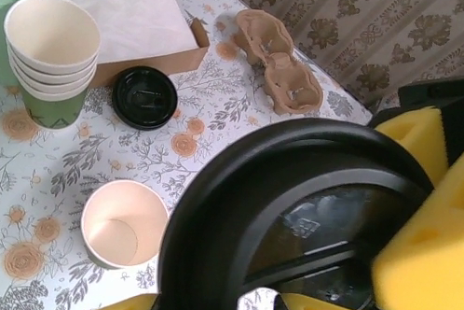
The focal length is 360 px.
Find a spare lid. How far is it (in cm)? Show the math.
Location: (144, 97)
Endpoints: (111, 98), (177, 98)
Apparent size = 177 - 111 = 66 px
Physical size: about 9.2 cm
Distance = focal length * physical size / apparent size = 360 * 9.2 / 66 = 50.2 cm
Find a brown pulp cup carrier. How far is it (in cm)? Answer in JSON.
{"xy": [280, 55], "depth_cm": 63.5}
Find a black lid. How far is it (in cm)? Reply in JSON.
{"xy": [285, 214], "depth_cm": 8.8}
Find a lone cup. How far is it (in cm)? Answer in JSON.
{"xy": [125, 228], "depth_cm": 46.6}
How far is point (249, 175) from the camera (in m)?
0.089
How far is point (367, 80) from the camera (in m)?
0.773
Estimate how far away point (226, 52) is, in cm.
65.3
